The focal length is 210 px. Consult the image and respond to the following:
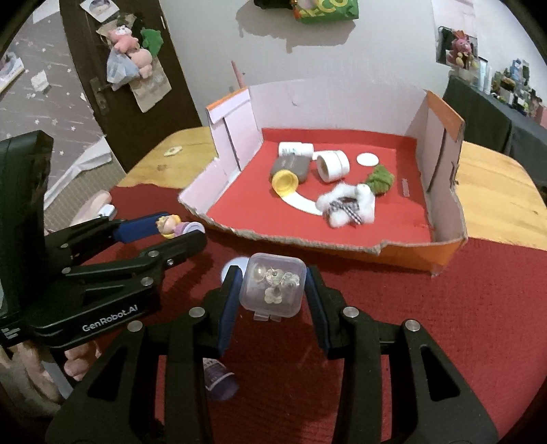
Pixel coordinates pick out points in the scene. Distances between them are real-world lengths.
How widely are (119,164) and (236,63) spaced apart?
39.22 inches

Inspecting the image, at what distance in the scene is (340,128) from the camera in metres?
0.292

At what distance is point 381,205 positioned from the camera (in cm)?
21.1

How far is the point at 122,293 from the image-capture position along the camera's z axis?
7.7 centimetres

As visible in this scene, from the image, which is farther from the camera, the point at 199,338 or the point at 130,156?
the point at 130,156

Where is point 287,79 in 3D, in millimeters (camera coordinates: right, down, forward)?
(96, -872, 1125)

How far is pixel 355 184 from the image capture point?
0.246 m

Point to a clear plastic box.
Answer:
(272, 285)

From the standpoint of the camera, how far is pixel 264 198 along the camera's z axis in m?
0.258

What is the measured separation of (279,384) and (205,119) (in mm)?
1865

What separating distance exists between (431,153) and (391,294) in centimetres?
18.5

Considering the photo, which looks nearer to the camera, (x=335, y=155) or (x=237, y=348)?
(x=237, y=348)

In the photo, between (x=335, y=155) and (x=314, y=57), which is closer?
(x=335, y=155)

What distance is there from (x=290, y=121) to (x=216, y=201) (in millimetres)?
175

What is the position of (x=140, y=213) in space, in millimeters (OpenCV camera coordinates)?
(-223, -7, 308)

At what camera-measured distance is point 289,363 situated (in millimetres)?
133

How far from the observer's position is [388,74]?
851 mm

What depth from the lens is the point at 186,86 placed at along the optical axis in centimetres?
137.3
